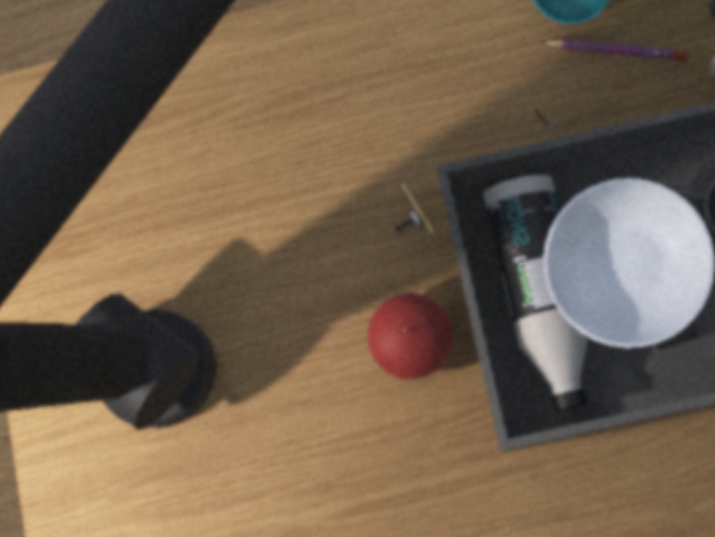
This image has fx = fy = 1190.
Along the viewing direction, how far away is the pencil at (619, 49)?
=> 1.147 m.
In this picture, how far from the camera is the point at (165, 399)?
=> 1.081 m.
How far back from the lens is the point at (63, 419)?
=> 1.178 m.
